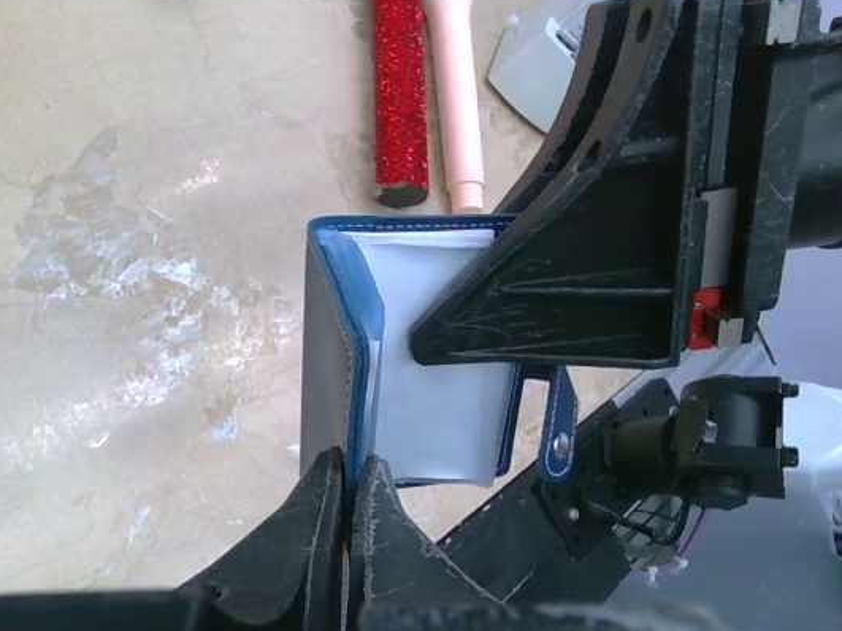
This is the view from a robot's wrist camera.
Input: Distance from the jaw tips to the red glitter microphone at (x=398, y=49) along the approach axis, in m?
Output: 0.410 m
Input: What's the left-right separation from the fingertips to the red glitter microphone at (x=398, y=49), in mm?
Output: right: 21 mm
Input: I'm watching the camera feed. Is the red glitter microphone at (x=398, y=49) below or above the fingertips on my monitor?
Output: above
